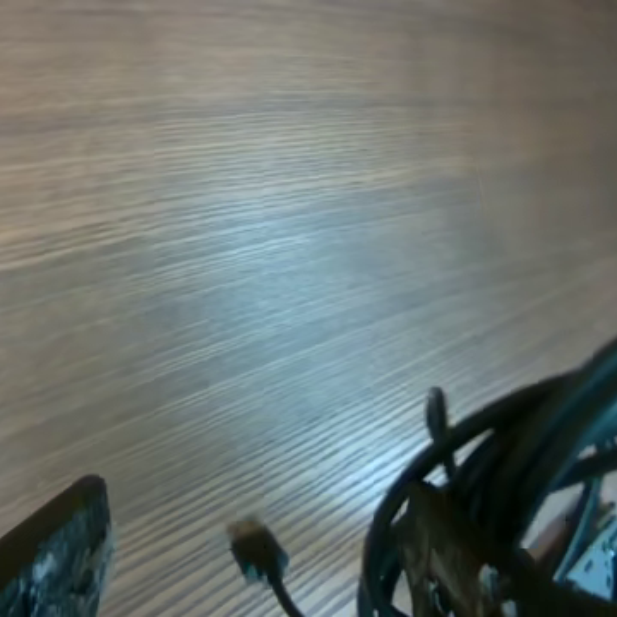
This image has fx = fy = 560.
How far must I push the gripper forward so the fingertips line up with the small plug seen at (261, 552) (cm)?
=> roughly 14.3 cm
